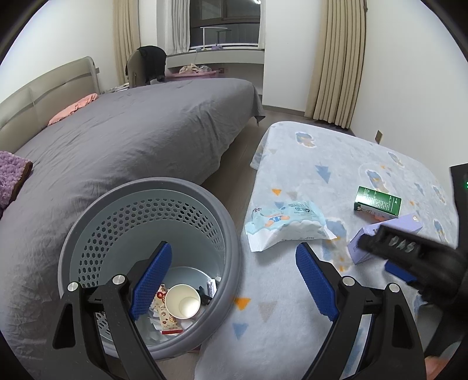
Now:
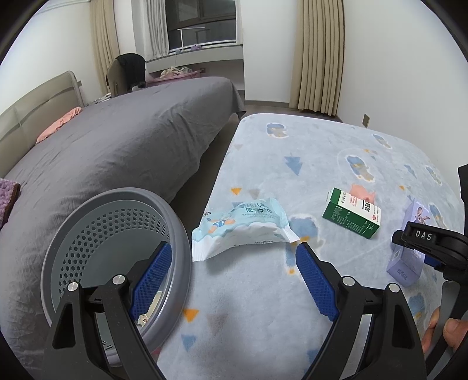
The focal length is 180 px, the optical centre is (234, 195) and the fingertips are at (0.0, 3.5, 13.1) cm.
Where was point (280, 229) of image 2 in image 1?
[322, 227]
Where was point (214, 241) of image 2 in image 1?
[272, 233]
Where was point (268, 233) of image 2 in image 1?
[313, 230]
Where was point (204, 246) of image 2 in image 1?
[261, 238]
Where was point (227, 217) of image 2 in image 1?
[278, 213]
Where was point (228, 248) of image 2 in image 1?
[278, 241]
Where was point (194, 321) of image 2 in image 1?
[246, 310]
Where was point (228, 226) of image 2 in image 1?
[284, 222]
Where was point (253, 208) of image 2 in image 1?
[301, 208]
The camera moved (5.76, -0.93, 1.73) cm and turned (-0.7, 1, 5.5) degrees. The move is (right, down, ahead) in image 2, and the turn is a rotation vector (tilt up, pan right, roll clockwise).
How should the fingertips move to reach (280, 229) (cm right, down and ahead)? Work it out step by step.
Same point in image 1: (322, 227)
Lens distortion: too large to triangulate
Depth by eye ≈ 17.8 cm
Right of the camera ≈ 4.7 cm
Down from the camera ≈ 3.5 cm
From the fingertips = (right, down, depth) - fingertips = (4.7, 3.5, 17.8) - (0.0, 3.5, 13.1) = (4.7, 0.0, 4.7) cm
Is that point where the fingertips would close? no
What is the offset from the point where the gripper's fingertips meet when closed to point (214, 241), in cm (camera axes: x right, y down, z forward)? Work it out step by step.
Same point in image 1: (272, 233)
Lens distortion: small
With the camera's turn undone = (272, 233) rotated by (0.7, -1, -5.5) degrees = (272, 227)
Disparity in x = 272 - 214 = 58 px
Pixels from centre = 272 - 234 = 38 px
Depth = (focal length · move right - pixels from centre · move ahead) / disparity = (180 · 5.76 - 38 · 1.73) / 58 = (1036.8 - 65.74) / 58 = 971.06 / 58 = 16.7 cm
Right of the camera = (x - centre x) · depth / focal length = (214 - 234) · 16.7 / 180 = -1.9 cm
Down from the camera = (y - centre y) · depth / focal length = (241 - 195) · 16.7 / 180 = 4.3 cm
From the fingertips = (right, down, depth) - fingertips = (-1.9, 4.3, 16.7) - (0.0, 3.5, 13.1) = (-1.9, 0.8, 3.6) cm
Is that point where the fingertips would close? no
